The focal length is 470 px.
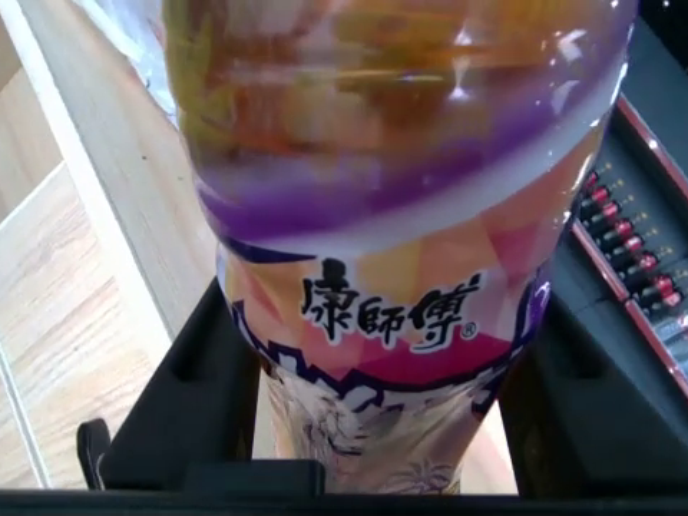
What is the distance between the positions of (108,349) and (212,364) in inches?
9.89

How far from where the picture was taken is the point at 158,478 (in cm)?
6.5

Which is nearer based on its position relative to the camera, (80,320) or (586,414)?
(586,414)

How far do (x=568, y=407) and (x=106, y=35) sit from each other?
43.0cm

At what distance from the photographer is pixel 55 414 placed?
32.4 centimetres

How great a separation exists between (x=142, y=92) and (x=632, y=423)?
446 mm

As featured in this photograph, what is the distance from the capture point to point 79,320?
0.31 metres

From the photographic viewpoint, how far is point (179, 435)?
71 millimetres

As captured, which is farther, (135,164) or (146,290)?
(135,164)

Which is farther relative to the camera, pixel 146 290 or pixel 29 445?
pixel 29 445

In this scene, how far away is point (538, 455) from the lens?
0.267 ft

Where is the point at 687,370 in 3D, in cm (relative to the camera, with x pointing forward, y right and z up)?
(172.5, 124.5, -40.9)

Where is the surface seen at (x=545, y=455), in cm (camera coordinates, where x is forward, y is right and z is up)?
(7.8, 3.3, -3.3)

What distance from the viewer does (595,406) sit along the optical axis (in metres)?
0.07

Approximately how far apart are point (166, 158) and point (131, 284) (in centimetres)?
14.2

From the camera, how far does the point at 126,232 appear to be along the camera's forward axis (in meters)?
0.30

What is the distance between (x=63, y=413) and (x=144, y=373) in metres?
0.09

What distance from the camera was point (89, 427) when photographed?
0.977 feet

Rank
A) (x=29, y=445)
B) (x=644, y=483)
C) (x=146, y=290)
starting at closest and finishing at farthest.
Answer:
(x=644, y=483), (x=146, y=290), (x=29, y=445)

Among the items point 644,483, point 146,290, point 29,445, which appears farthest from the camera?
point 29,445

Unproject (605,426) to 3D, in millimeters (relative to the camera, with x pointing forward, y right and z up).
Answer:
(72, 40, -26)

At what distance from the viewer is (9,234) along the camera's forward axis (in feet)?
1.15
